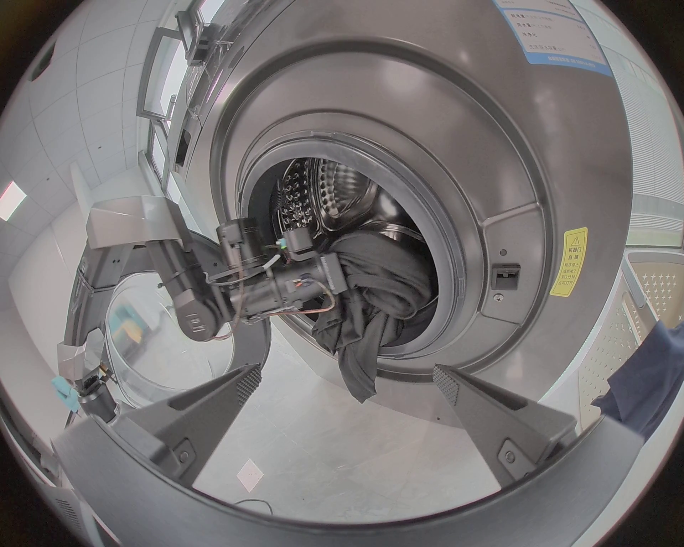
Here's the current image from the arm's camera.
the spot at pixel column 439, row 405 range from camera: 0.28 m
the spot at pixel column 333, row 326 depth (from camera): 0.26 m
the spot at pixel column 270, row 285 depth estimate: 0.21 m
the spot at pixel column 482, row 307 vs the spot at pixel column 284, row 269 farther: The spot at pixel column 284, row 269
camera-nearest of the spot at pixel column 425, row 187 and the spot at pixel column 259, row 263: The spot at pixel column 425, row 187
